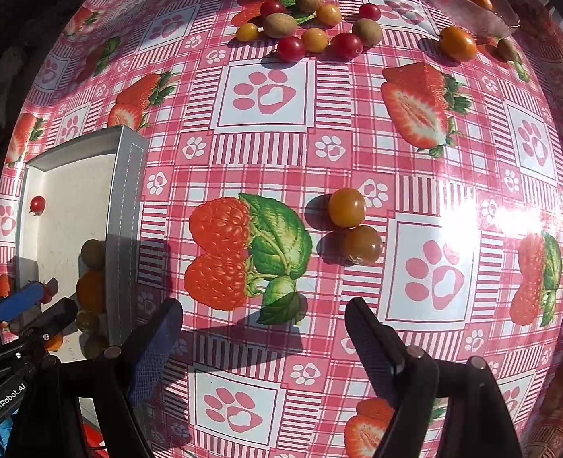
**Question:** Roughly how much farther back than pixel (233, 439) is pixel (72, 291)?
**Answer:** 3.5 cm.

**Question:** Please report the distance between the lens and the tray at pixel (126, 187).
**Answer:** 16.1 cm.

**Question:** Give me the depth of pixel (236, 406).
**Answer:** 15.3 cm.

**Question:** How long would a straight line from pixel (433, 78) to the tray at pixel (126, 187) be?
**Answer:** 26.3 cm.

**Question:** What's the camera-distance offset of pixel (237, 38) beyond pixel (312, 426)?
**Answer:** 3.6 cm.

